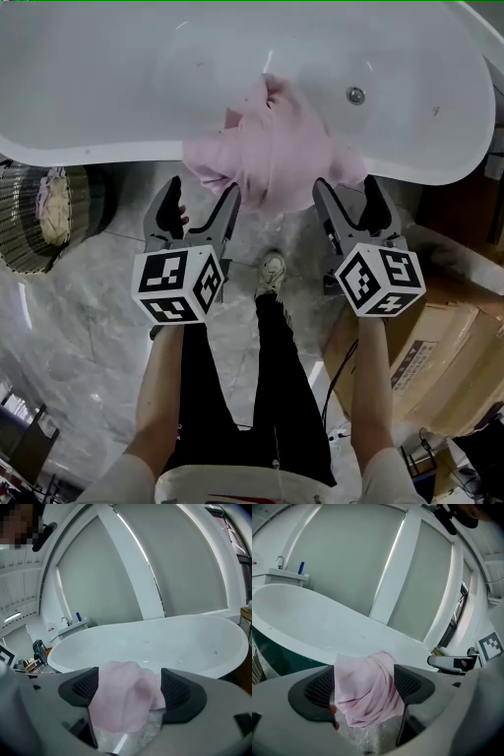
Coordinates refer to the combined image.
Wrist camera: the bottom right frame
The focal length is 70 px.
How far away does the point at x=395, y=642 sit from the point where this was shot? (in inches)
33.5 inches
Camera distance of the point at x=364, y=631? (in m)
0.749 metres
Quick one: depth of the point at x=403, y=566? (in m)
0.636 metres
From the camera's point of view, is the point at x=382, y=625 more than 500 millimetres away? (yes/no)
yes
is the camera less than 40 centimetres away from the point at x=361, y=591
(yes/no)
no
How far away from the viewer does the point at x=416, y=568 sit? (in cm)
77.7 centimetres
